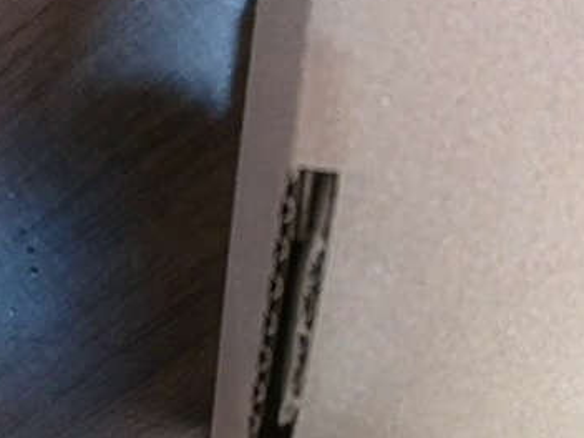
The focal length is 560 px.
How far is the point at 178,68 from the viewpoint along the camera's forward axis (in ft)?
0.32

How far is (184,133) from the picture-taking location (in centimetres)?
9.8

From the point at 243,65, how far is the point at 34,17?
39 mm

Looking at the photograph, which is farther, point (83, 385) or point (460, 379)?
point (83, 385)

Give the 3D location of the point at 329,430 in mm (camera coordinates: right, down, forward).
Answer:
(5, 24, 62)

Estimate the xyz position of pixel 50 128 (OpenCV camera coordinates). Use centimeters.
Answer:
(-4.3, -1.7, 9.4)

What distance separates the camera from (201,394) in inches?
4.23

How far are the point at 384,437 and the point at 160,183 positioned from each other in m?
0.06

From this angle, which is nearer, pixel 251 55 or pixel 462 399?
pixel 462 399

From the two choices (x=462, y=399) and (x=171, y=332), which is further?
(x=171, y=332)

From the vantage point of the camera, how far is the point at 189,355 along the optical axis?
10.6 cm

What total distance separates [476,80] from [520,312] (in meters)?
0.03

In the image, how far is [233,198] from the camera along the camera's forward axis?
0.10 meters

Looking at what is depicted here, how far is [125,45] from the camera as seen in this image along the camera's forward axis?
9.4cm

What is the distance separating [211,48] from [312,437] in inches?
2.68

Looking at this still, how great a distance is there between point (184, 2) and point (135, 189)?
3.5cm

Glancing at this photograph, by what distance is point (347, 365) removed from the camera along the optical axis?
61mm

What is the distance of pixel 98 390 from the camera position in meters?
0.10

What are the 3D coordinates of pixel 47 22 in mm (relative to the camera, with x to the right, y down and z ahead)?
(-43, -37, 90)

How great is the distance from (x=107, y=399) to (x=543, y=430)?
8.2 cm

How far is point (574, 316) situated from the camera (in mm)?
67
